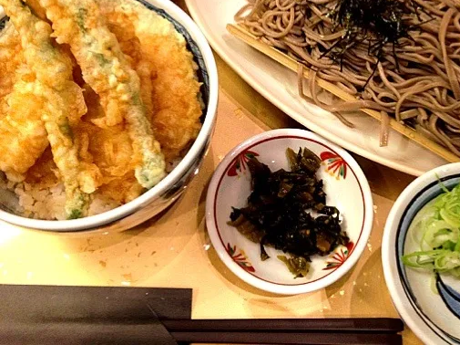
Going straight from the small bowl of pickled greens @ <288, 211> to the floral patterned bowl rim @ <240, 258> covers 3.8cm.
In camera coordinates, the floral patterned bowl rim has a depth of 40.5cm.
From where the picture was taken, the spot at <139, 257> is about 41.5cm away.
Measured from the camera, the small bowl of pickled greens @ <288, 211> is 41.9cm away.
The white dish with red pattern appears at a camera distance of 43.4cm.
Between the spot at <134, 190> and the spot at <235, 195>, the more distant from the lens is the spot at <235, 195>.
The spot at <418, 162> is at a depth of 44.9cm.
